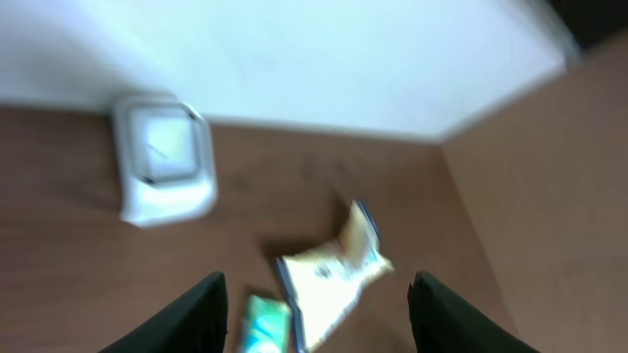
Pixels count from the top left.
Q: fingertip offset to the green packet near <267, 327> in gripper frame? No need to be exact.
A: 59 millimetres left; 259 millimetres down; 193 millimetres forward
